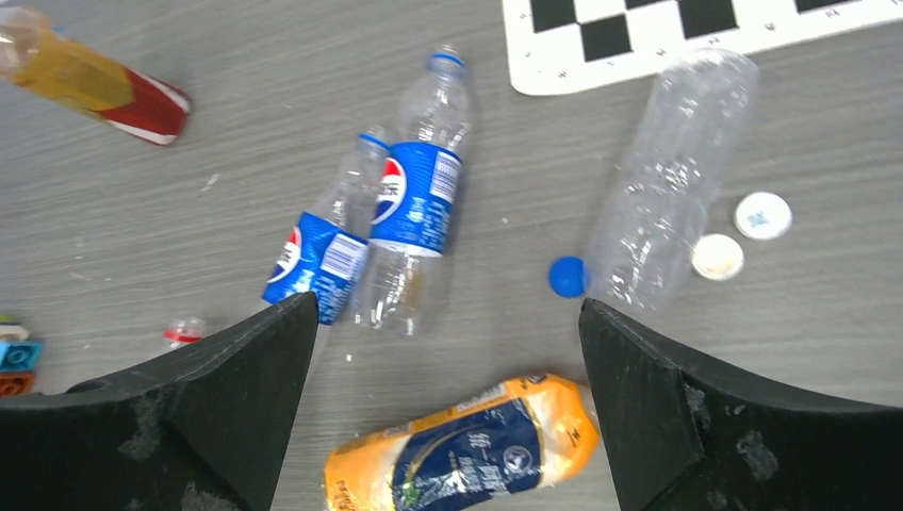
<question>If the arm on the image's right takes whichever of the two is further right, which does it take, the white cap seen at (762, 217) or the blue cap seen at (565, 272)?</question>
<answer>the white cap</answer>
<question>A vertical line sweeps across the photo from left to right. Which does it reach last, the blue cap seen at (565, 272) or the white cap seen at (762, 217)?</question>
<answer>the white cap</answer>
